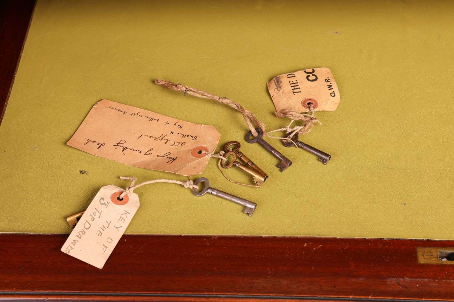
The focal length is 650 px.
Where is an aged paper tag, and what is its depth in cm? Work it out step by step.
Position in the image: (145, 139)
Edges: (79, 127), (213, 151)
Size in the image = √((213 - 79)² + (151 - 127)²) = 136 px
Real size ≈ 10.0 cm
Distance from the camera = focal length × real size / size in the image = 650 × 10.0 / 136 = 47.8 cm
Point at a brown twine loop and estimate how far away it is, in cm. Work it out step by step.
Position in the image: (220, 99)
Edges: (156, 79), (264, 124)
Size in the image = √((264 - 156)² + (124 - 79)²) = 117 px
Real size ≈ 8.7 cm
Distance from the camera = focal length × real size / size in the image = 650 × 8.7 / 117 = 48.3 cm
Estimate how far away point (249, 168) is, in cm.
46.2
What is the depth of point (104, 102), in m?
0.505
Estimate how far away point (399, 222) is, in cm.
44.4
